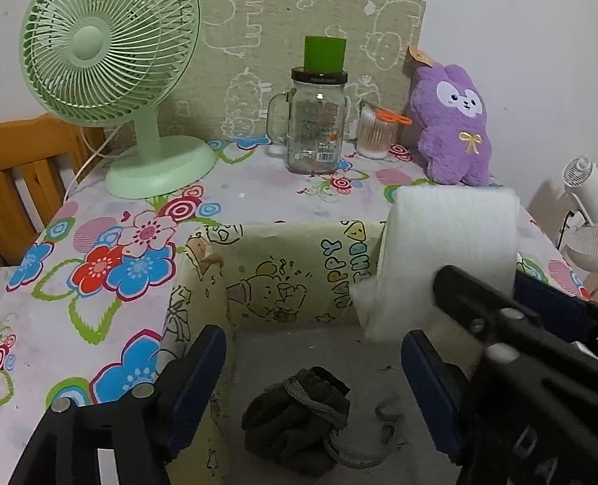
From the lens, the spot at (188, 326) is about 0.121 m away.
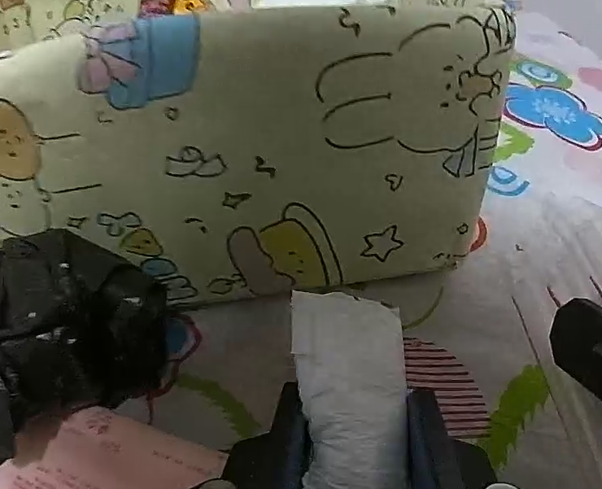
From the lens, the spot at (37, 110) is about 0.102 m away.
